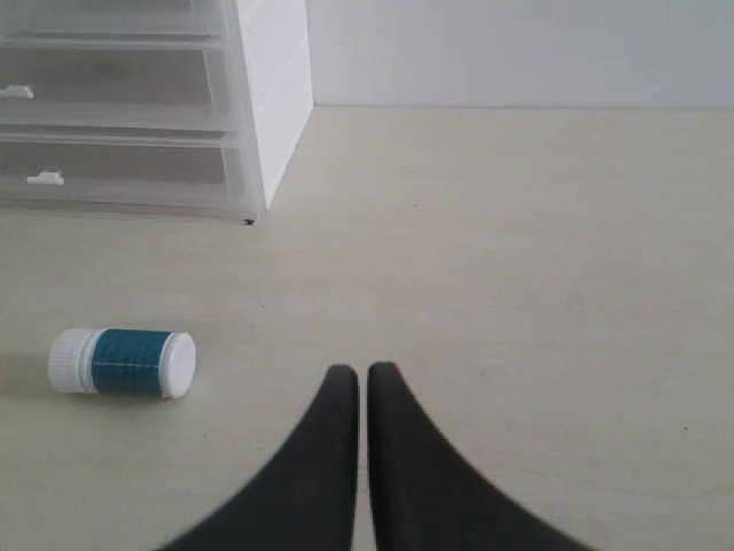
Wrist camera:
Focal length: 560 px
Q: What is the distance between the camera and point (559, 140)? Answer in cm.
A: about 58.3 cm
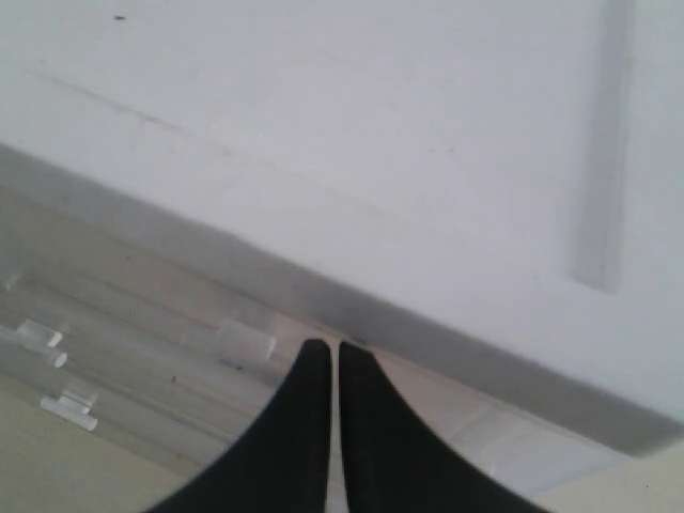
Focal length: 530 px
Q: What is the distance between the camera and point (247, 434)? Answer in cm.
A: about 7.9 cm
